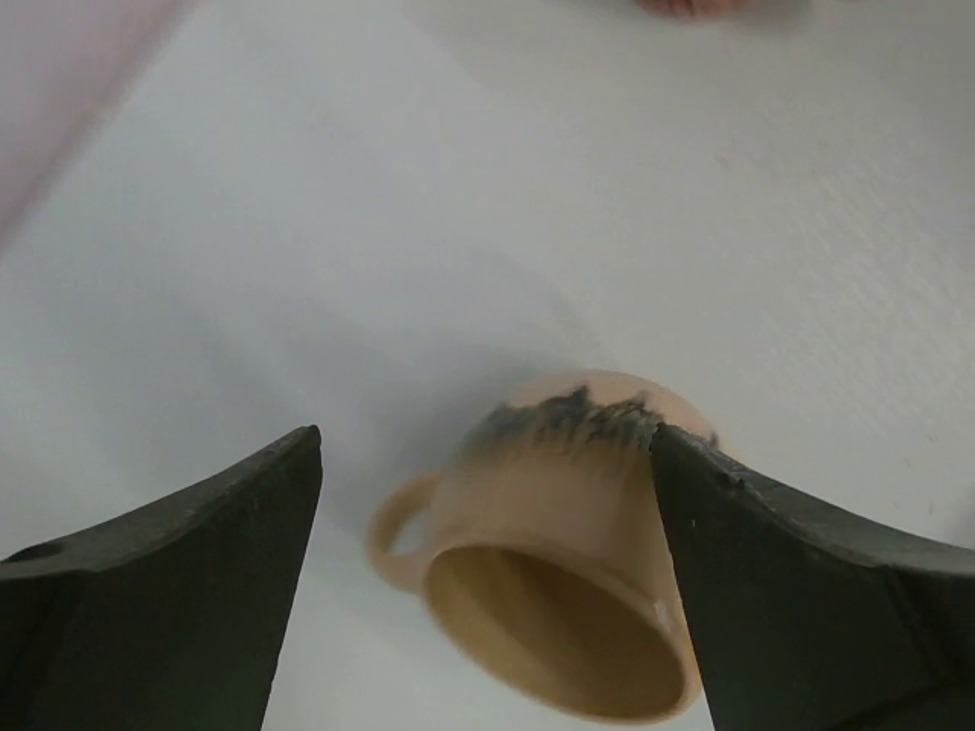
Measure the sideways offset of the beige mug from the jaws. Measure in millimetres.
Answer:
Right: 13 mm.
